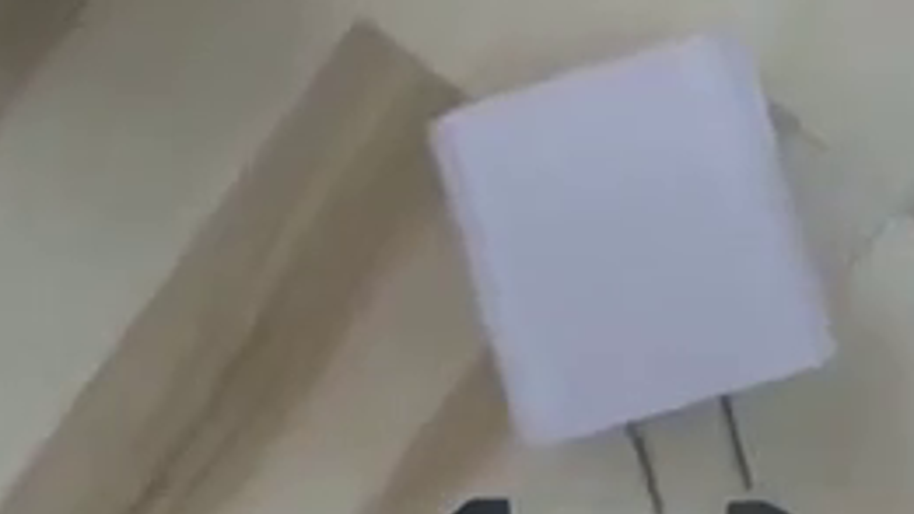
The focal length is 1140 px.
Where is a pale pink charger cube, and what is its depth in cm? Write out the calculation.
Location: (632, 236)
Endpoints: (489, 330), (805, 235)
Apparent span = sqrt((805 - 489)^2 + (330 - 235)^2) = 330 px
True span: about 4.1 cm
Depth = focal length * true span / apparent span = 1140 * 4.1 / 330 = 14.2 cm
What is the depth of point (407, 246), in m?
0.166
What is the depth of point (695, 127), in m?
0.138
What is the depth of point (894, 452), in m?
0.167
